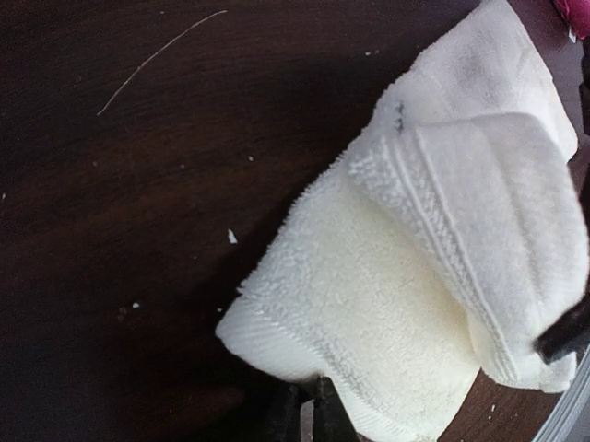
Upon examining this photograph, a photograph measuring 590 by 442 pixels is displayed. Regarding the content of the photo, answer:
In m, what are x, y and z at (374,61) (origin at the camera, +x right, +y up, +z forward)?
(0.029, 0.068, 0.111)

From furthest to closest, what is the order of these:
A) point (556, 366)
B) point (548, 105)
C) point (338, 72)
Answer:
1. point (548, 105)
2. point (338, 72)
3. point (556, 366)

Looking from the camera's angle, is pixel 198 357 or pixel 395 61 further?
pixel 395 61

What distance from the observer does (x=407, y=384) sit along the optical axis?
0.105 meters

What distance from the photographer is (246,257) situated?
89 millimetres

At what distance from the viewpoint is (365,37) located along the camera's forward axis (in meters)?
0.109

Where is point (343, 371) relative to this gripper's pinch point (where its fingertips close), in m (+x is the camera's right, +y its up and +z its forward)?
(0.012, 0.008, -0.001)

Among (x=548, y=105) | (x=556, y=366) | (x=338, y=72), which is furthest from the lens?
(x=548, y=105)

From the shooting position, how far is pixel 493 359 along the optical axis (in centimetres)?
7.1

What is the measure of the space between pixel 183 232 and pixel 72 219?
3.3 centimetres

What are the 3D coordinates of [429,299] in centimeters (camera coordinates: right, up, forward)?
(4.8, -2.6, 10.9)

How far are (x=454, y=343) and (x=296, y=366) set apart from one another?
2.95 inches

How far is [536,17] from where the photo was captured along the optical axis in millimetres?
215

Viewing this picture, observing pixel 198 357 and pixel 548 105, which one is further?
pixel 548 105

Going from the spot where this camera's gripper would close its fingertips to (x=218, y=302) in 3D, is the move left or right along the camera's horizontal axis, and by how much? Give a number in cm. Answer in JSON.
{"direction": "left", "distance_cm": 2.6}

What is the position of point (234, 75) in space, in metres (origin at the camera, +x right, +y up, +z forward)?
(-0.021, 0.049, 0.087)

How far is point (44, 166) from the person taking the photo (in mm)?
64

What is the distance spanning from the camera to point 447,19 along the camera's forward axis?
0.135m

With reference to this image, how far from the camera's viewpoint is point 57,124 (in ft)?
0.215

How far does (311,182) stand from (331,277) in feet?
0.100

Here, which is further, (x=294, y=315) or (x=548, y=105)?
(x=548, y=105)

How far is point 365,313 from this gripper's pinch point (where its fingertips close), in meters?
0.032

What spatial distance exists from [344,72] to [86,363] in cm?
12.9

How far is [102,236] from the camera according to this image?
0.072 metres

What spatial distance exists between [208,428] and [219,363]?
24mm

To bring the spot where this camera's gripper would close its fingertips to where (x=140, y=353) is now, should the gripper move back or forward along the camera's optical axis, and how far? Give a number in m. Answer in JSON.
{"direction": "back", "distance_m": 0.017}

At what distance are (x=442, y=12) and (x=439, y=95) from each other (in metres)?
0.074
